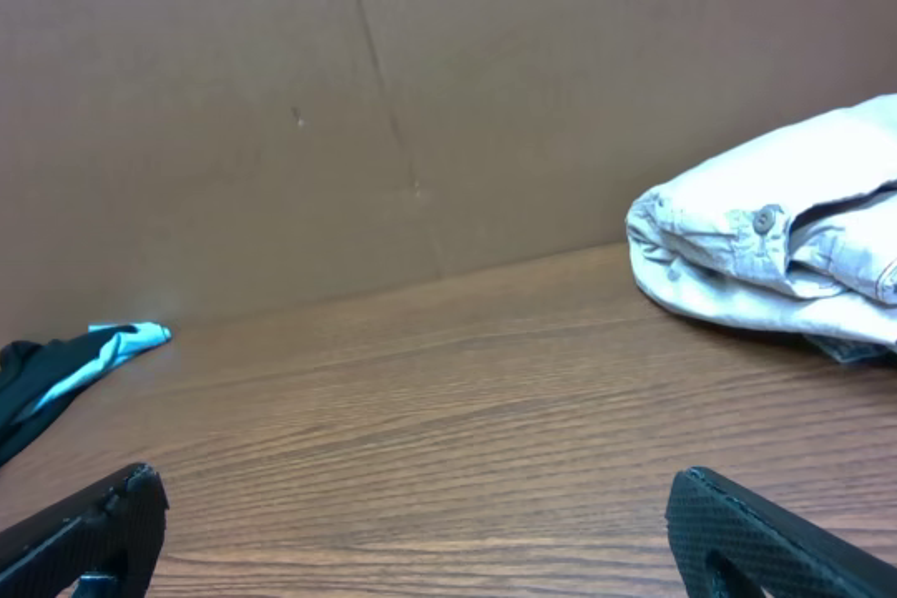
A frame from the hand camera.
The straight-line distance between the gripper tips and the cloth at (788, 240) is 352 mm.
